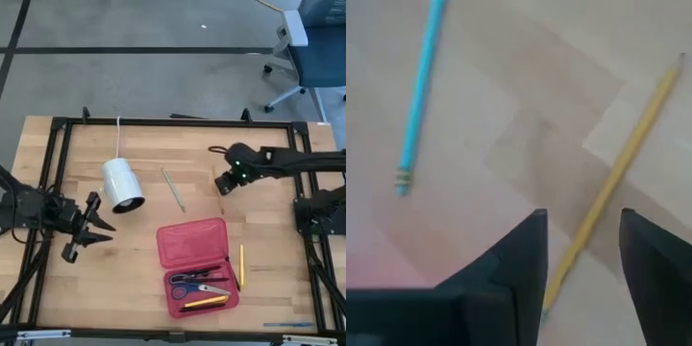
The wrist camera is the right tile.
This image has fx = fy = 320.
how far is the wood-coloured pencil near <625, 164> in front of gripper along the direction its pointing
2.9 inches.

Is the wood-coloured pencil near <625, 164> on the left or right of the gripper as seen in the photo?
right

